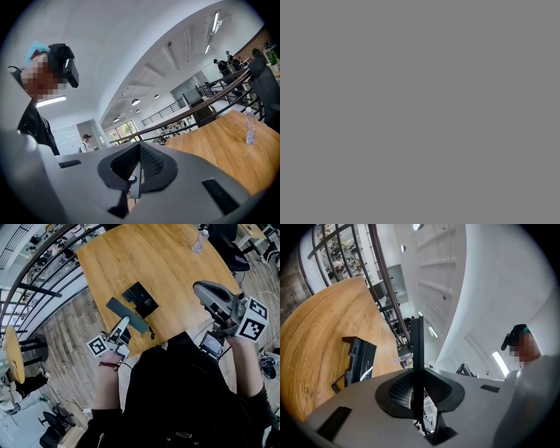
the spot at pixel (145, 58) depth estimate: 0.91 m.
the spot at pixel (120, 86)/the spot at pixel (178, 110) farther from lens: The spot at pixel (178, 110).
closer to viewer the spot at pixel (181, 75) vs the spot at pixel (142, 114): The spot at pixel (181, 75).
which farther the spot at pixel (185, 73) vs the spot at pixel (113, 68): The spot at pixel (185, 73).
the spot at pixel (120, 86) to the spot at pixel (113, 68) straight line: 0.53 m.
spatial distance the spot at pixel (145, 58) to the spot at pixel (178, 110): 5.72 m.
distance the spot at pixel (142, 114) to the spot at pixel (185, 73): 6.04 m.
